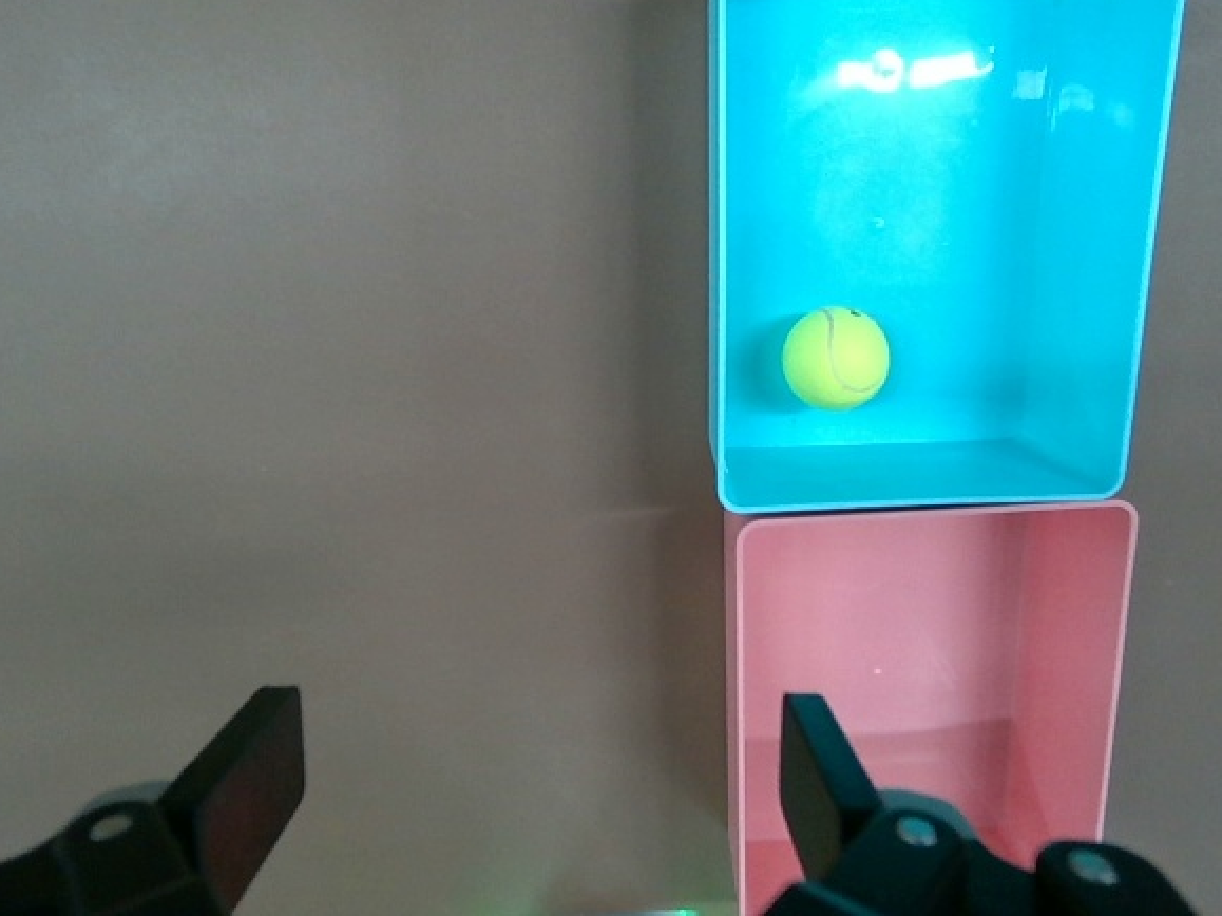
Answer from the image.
[request] In the picture, is moving to the yellow-green tennis ball from the centre a move away from or towards the right edge?
[reply] towards
[request] Which side of the frame, right or left, is free of the pink bin at pixel (957, 632)?
[reply] left
[request] In a horizontally flipped print of this photo, which half, left or right, should you tell a friend to check for the yellow-green tennis ball?
[reply] left
